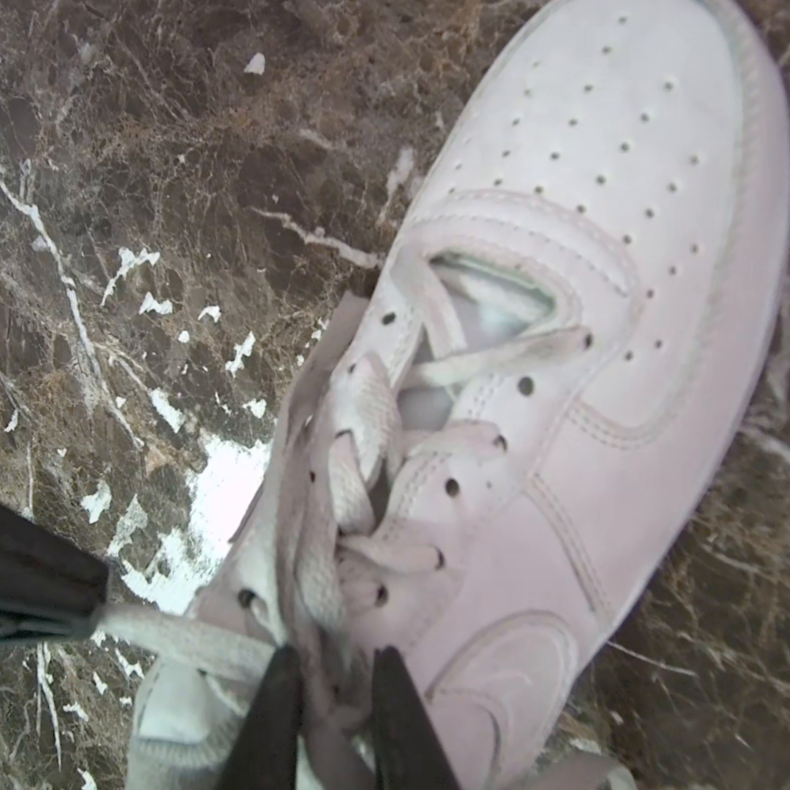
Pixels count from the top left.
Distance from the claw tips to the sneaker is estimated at 6.1 centimetres.
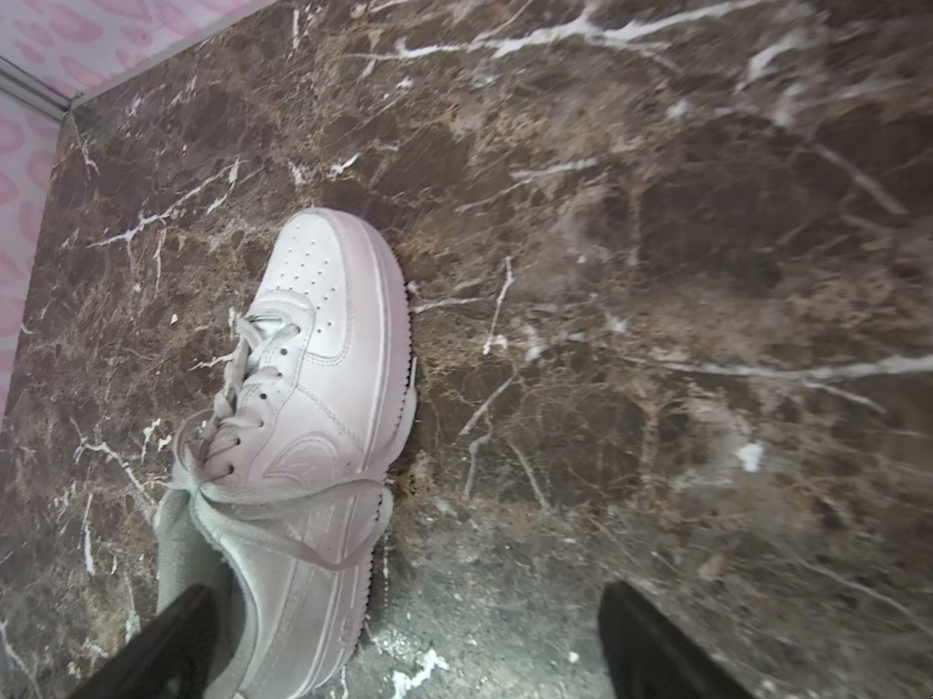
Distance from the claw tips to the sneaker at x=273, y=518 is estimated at 12.4 centimetres.
